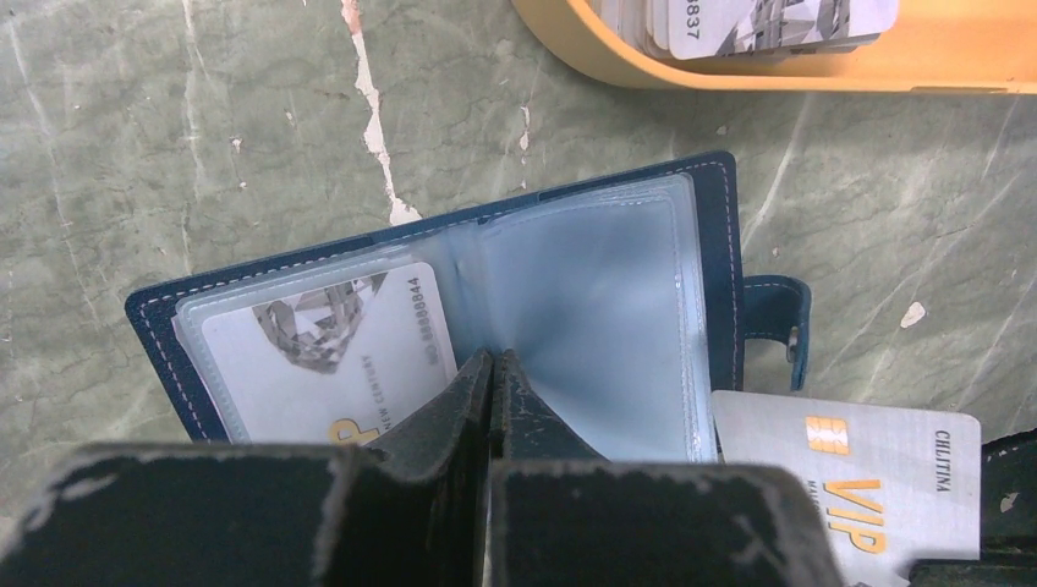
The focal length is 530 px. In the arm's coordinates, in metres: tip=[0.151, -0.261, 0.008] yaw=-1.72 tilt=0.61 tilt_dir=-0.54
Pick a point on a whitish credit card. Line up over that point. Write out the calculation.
Whitish credit card: at (333, 355)
Where the gripper would land: (491, 351)
Offset right in the picture ~ -0.043 m
Offset up in the picture ~ 0.008 m
Picture right, in the arm's axes = (cos(yaw), sin(yaw)) = (cos(-1.72), sin(-1.72)) = (-0.149, -0.989)
Picture up, in the arm's axes = (-sin(yaw), cos(yaw)) = (0.989, -0.149)
Move = offset right * picture right + offset up * picture up = -0.043 * (-0.149, -0.989) + 0.008 * (0.989, -0.149) = (0.014, 0.041) m
Goal = tip + move = (0.151, -0.261) + (0.014, 0.041) = (0.165, -0.220) m
Length of the move = sqrt(0.014**2 + 0.041**2) = 0.043 m
Lined up already (within 0.02 m)? 0.043 >= 0.02, so no
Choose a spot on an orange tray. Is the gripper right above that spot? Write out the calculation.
Orange tray: at (959, 43)
Where the gripper would land: (491, 351)
Offset right in the picture ~ 0.134 m
Offset up in the picture ~ 0.087 m
Picture right, in the arm's axes = (cos(yaw), sin(yaw)) = (cos(-1.72), sin(-1.72)) = (-0.149, -0.989)
Picture up, in the arm's axes = (-sin(yaw), cos(yaw)) = (0.989, -0.149)
Move = offset right * picture right + offset up * picture up = 0.134 * (-0.149, -0.989) + 0.087 * (0.989, -0.149) = (0.066, -0.145) m
Goal = tip + move = (0.151, -0.261) + (0.066, -0.145) = (0.217, -0.406) m
Length of the move = sqrt(0.066**2 + (-0.145)**2) = 0.159 m
Lined up (within 0.02 m)? 0.159 >= 0.02, so no
